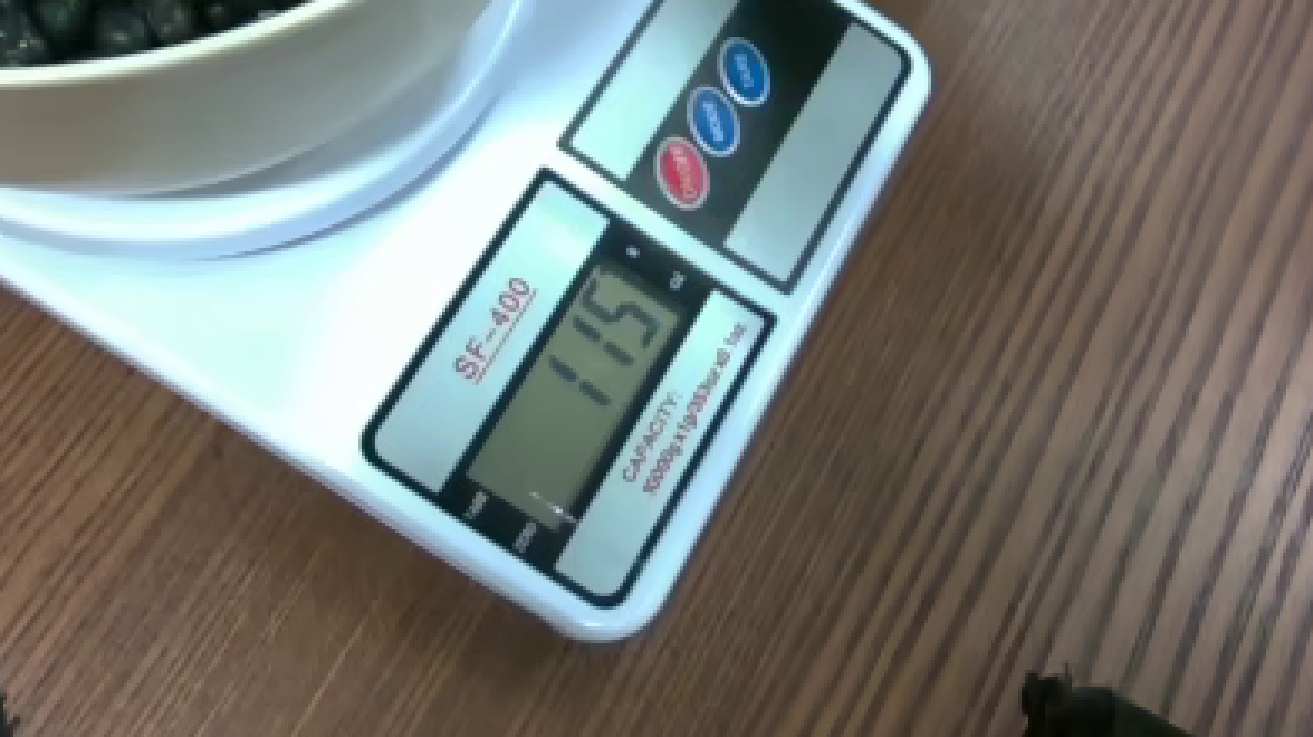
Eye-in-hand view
Q1. So how long's the display at column 534, row 460? Roughly is fine.
A1. I'd guess 5 cm.

Q2. Can I get the width of the display at column 534, row 460? Roughly is fine.
A2. That'd be about 2 cm.

Q3. For the log: distance between the scale at column 490, row 306 and the display at column 534, row 460? Roughly is fine.
A3. The distance is about 3 cm.

